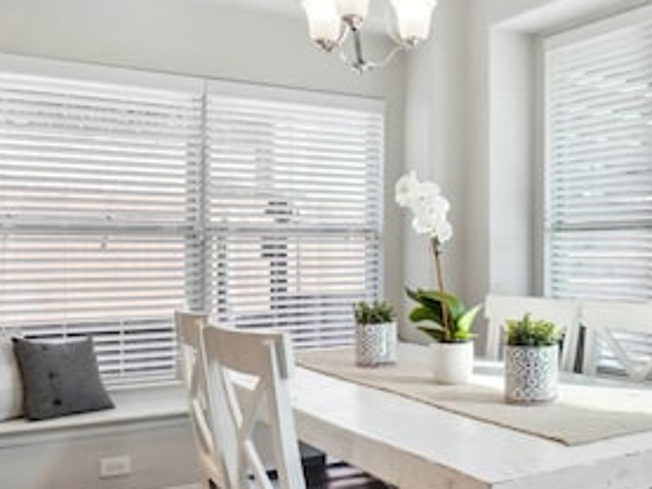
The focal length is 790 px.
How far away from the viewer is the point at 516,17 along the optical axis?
3976 millimetres

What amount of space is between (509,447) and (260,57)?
305cm

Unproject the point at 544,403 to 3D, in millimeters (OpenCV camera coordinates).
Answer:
(600, 438, 2094)

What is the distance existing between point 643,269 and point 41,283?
276 cm

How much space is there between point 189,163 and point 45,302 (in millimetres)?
909

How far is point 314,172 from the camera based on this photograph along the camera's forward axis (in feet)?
14.5

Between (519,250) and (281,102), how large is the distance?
4.89ft

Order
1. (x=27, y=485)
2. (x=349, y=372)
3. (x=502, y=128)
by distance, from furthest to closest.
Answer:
(x=502, y=128), (x=27, y=485), (x=349, y=372)

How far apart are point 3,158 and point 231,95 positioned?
3.46 feet

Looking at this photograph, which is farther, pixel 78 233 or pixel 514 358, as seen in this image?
pixel 78 233

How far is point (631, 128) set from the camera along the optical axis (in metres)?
3.59

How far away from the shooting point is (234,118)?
4.22 meters

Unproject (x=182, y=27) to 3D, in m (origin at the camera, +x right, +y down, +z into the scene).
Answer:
(-0.67, -1.07, 4.12)

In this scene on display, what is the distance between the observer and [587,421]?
1.85 metres

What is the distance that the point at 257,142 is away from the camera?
4.28m

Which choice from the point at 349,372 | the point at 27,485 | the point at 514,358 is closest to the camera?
the point at 514,358

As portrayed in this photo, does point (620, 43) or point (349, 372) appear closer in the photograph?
point (349, 372)

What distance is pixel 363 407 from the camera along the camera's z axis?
2147 mm

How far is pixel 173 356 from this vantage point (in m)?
4.11

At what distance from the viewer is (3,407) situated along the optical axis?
11.6 feet

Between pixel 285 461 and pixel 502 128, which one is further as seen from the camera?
pixel 502 128

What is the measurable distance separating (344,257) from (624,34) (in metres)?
1.93

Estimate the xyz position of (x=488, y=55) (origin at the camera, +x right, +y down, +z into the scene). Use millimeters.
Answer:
(872, -1018, 4155)
